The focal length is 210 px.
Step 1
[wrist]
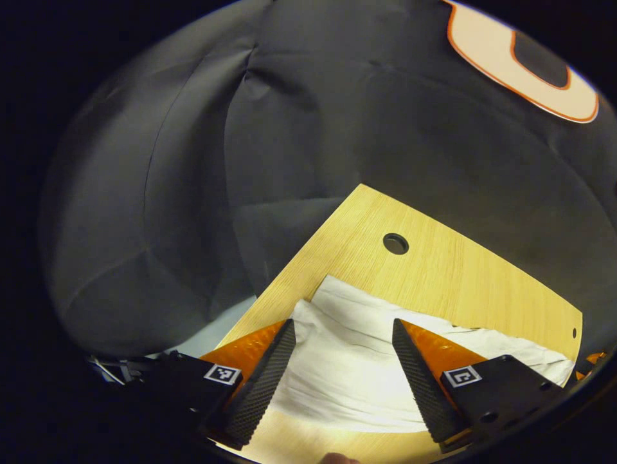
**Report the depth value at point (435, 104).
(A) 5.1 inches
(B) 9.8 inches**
B

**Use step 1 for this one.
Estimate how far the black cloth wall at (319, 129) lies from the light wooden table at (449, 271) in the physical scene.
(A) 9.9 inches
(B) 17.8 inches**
B

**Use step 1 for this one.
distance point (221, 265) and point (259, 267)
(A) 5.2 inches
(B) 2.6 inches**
A

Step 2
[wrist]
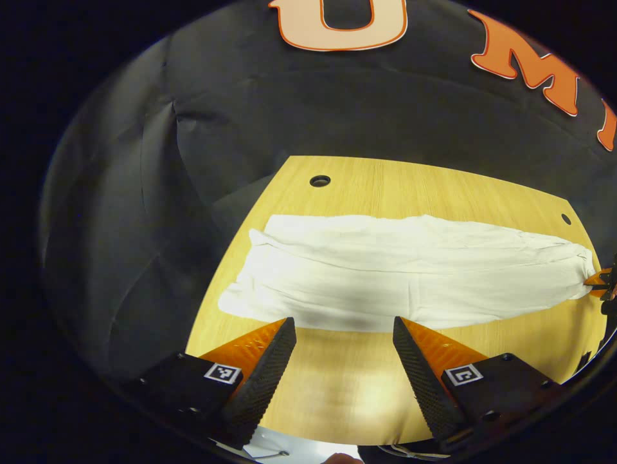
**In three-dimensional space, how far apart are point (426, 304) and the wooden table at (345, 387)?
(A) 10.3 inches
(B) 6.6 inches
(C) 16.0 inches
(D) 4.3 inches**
B

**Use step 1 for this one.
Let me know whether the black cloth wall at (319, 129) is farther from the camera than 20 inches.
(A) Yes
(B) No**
B

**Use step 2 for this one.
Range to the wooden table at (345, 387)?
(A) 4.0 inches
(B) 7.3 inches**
B

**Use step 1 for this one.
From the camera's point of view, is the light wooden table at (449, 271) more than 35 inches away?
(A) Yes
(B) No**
B

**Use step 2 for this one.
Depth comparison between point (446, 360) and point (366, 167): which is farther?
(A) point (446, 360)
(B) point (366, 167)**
B

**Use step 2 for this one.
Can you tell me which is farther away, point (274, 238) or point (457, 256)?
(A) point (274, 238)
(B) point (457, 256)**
A

